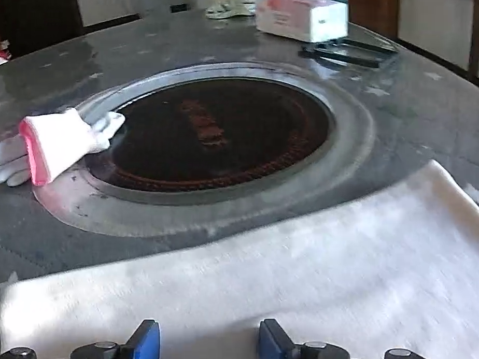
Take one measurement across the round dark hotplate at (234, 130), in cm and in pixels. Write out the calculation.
Real size ≈ 20.1 cm
Edges: (110, 146), (329, 119)
Size in the image = √((329 − 110)² + (146 − 119)²) = 221 px
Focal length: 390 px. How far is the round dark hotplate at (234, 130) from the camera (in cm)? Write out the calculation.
Depth = focal length × real size ÷ size in the image = 390 × 20.1 ÷ 221 = 35.5 cm
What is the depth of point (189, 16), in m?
0.738
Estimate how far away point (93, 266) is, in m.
0.227
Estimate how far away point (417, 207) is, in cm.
21.6
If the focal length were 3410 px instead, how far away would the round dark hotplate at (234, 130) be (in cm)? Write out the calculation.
Depth = focal length × real size ÷ size in the image = 3410 × 20.1 ÷ 221 = 310.1 cm
